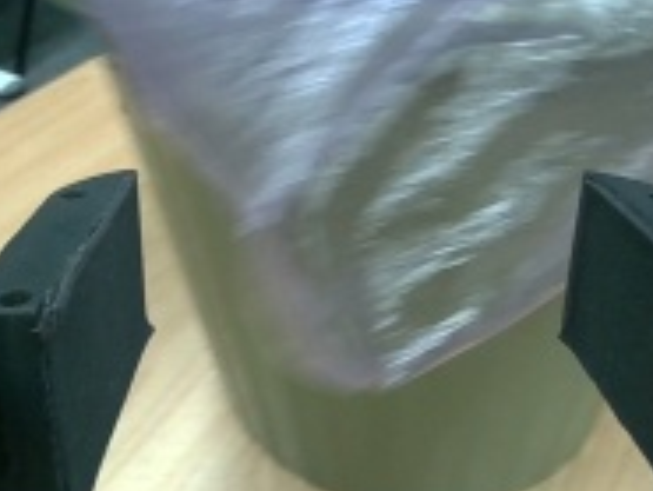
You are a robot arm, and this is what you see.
From where the picture was taken, pixel (164, 284) is about 36.6 centimeters away.
From where the picture was taken, pixel (181, 393) is about 31.8 centimeters away.
The Euclidean distance from pixel (181, 393) to pixel (231, 266) measures 12.0 centimeters.
Looking through the camera, pixel (315, 407) is about 24.5 centimeters away.
The distance from the camera to pixel (255, 369) is 25.1 centimeters.
From the camera's viewpoint, the farther of pixel (86, 75) and pixel (178, 415) is pixel (86, 75).
The camera sees pixel (231, 266) at a depth of 21.7 centimeters.
